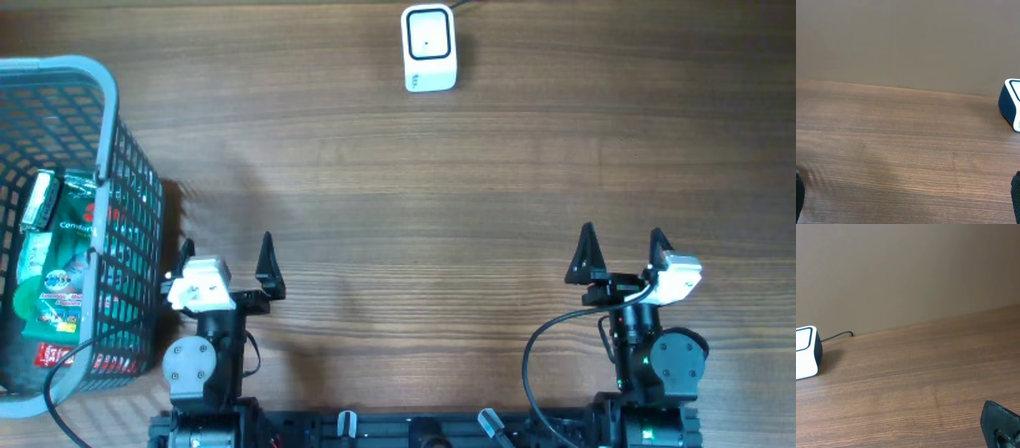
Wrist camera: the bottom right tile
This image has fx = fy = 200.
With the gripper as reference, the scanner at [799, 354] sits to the left.
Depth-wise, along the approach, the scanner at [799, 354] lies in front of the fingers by 329 millimeters.
